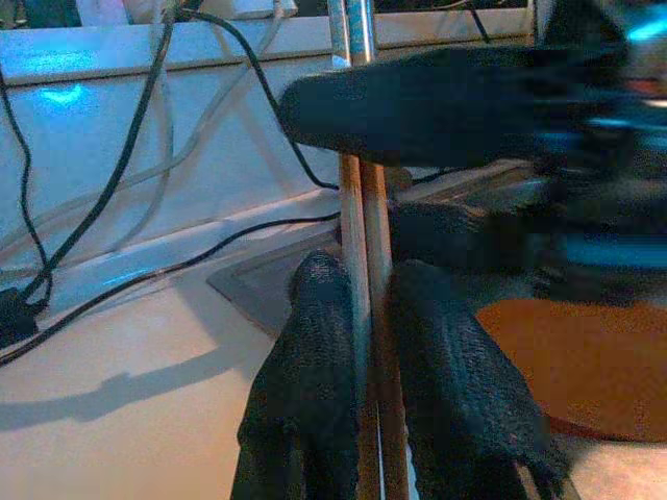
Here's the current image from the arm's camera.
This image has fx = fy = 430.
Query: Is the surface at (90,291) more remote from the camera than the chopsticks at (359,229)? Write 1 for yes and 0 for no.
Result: 1
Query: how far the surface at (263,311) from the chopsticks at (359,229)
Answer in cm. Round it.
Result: My estimate is 24 cm.
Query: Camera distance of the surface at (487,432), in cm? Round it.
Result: Approximately 6 cm.
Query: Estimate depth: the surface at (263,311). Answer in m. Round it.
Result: Approximately 0.33 m.
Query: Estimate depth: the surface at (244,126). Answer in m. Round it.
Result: Around 0.45 m.
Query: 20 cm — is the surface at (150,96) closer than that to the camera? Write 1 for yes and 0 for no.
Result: 0
